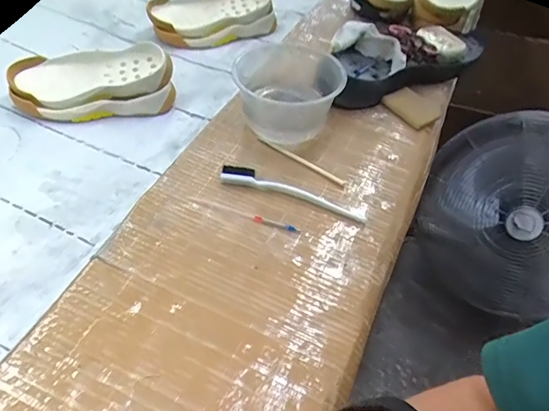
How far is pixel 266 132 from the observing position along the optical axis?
22.08 inches

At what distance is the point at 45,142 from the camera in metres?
0.587

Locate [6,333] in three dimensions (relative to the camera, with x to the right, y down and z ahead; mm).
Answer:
(-248, 118, 413)

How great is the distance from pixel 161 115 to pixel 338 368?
430mm

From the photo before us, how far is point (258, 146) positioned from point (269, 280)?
0.195m

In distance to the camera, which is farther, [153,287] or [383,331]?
[383,331]

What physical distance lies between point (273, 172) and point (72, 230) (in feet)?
0.777

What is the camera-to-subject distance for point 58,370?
364 millimetres

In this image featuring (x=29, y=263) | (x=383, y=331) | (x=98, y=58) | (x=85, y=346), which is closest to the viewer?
(x=85, y=346)

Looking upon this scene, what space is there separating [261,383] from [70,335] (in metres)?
0.169

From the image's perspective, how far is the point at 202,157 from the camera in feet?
1.782

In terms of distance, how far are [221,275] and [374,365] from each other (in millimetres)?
808

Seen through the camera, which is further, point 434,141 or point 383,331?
point 383,331

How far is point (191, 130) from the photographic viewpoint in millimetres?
620

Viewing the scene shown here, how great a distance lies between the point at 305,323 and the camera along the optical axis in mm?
414

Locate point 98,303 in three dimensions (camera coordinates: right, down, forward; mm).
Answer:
(-160, 89, 406)

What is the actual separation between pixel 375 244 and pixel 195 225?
0.191 meters

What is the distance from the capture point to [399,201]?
1.719 feet

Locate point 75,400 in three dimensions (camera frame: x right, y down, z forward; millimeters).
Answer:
(-156, 153, 351)

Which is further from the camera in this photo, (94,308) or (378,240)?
(378,240)

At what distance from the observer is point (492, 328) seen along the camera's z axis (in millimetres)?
1123

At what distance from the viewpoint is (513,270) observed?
3.856 ft

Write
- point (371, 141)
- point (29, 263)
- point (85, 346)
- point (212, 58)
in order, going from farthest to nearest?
point (212, 58), point (371, 141), point (29, 263), point (85, 346)
